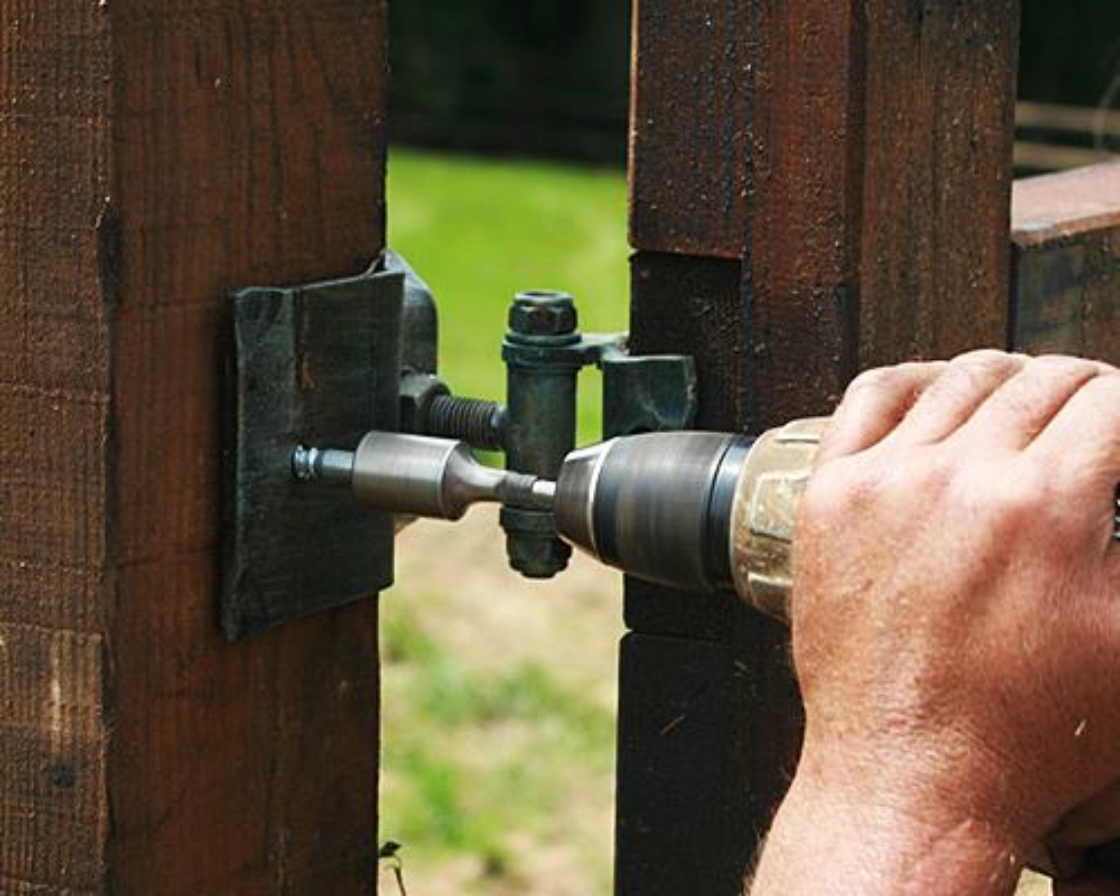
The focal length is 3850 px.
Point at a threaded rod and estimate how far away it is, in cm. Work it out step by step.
Pixel: (467, 422)
Endpoints: (428, 413), (500, 428)
Size in pixels = √((500 - 428)² + (428 - 413)²) = 74 px
True size ≈ 2.8 cm
Distance from the camera = focal length × true size / size in pixels = 3850 × 2.8 / 74 = 145.7 cm
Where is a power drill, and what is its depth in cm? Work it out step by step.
Pixel: (617, 500)
Endpoints: (294, 464), (791, 518)
Size in pixels = √((791 - 294)² + (518 - 464)²) = 500 px
True size ≈ 17.0 cm
Distance from the camera = focal length × true size / size in pixels = 3850 × 17.0 / 500 = 130.9 cm
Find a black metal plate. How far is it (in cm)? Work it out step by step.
Pixel: (310, 404)
Endpoints: (278, 623), (328, 283)
Size in pixels = √((328 - 278)² + (623 - 283)²) = 344 px
True size ≈ 12.5 cm
Distance from the camera = focal length × true size / size in pixels = 3850 × 12.5 / 344 = 139.9 cm
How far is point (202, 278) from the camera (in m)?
1.36
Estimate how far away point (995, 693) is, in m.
1.17
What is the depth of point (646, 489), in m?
1.31
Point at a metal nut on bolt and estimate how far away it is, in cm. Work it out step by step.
Pixel: (543, 314)
Endpoints: (509, 314), (576, 314)
Size in pixels = 576 - 509 = 67 px
True size ≈ 2.5 cm
Distance from the camera = focal length × true size / size in pixels = 3850 × 2.5 / 67 = 143.7 cm
